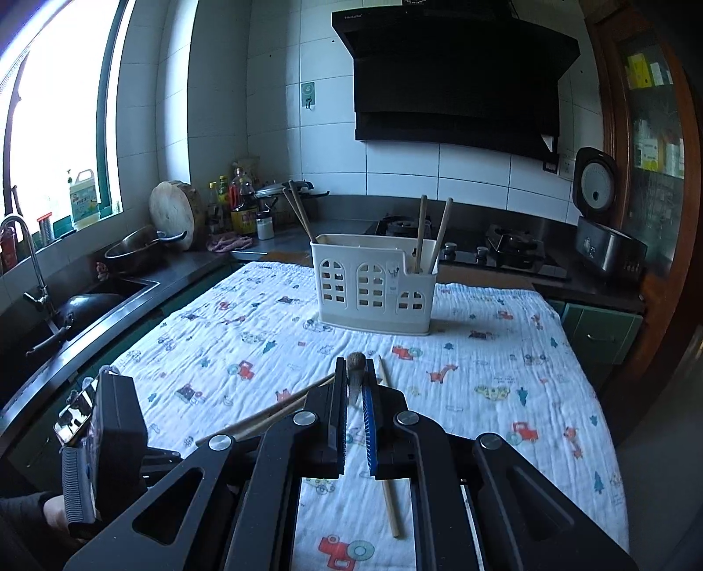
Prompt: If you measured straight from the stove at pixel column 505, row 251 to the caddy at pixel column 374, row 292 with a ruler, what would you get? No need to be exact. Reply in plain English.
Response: They're about 27 in apart.

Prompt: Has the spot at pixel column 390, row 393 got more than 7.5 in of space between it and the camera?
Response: No

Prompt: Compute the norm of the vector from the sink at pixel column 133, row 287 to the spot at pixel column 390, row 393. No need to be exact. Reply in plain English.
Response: I'd say 37 in.

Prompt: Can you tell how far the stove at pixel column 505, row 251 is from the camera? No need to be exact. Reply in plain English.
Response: Around 33 in.

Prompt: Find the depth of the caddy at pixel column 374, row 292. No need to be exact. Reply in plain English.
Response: Maybe 16 in.

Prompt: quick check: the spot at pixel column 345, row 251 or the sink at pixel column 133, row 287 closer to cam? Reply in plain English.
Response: The spot at pixel column 345, row 251, I think.

